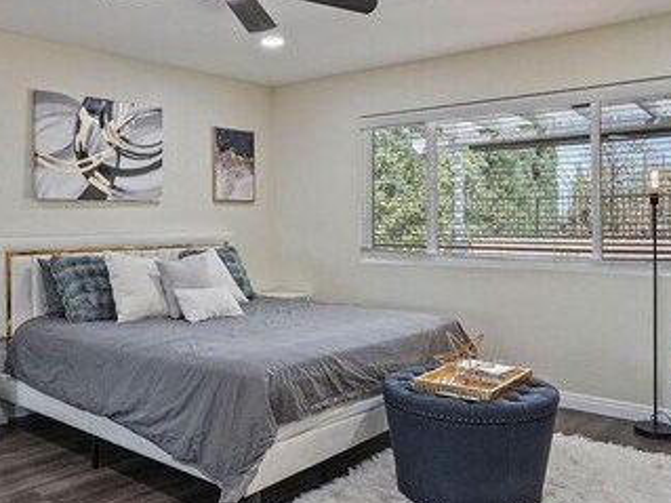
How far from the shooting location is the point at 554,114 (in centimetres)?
483

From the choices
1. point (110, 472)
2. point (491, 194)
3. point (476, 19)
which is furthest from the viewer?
point (491, 194)

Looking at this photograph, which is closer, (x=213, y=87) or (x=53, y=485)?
(x=53, y=485)

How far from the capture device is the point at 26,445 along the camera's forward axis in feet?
12.4

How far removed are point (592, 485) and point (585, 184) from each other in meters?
2.17

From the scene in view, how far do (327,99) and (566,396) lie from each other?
313 centimetres

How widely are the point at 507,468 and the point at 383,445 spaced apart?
1.09 metres

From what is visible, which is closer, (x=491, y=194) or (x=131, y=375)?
(x=131, y=375)

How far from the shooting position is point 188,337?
11.4 ft

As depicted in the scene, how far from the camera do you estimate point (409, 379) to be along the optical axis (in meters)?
3.29

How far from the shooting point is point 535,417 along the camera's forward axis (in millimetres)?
2935

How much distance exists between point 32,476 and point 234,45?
124 inches

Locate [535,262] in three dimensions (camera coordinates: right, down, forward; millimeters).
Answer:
(1413, 67, 4914)

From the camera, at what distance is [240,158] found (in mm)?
5925

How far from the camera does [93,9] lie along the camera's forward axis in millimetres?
3788

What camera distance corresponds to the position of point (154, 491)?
319 centimetres

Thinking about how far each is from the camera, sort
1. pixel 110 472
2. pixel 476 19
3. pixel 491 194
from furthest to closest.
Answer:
pixel 491 194
pixel 476 19
pixel 110 472

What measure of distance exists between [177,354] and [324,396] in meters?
0.73

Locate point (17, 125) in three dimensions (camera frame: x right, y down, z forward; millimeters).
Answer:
(-2203, -873, 4282)

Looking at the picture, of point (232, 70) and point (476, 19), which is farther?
point (232, 70)

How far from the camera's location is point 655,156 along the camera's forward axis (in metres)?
4.47

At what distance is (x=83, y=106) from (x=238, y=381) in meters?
2.83

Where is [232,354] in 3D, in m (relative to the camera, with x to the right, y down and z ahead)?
(-0.49, 0.48, 3.07)
